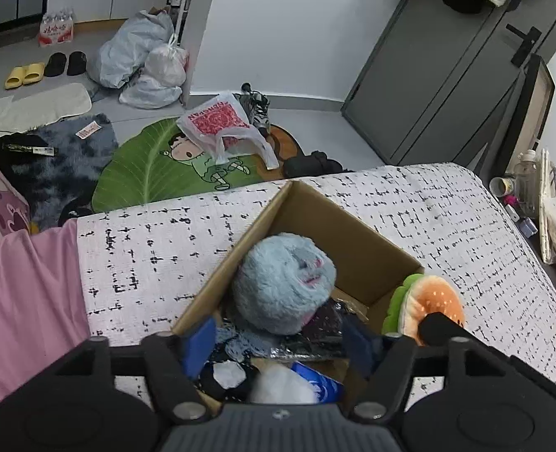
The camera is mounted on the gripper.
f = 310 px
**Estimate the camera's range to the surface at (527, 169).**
28.7 in.

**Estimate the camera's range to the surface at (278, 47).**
46.2 in.

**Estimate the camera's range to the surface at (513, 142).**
26.6 in.

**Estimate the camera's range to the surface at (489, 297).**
15.9 in.

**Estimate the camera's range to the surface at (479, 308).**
14.9 in.

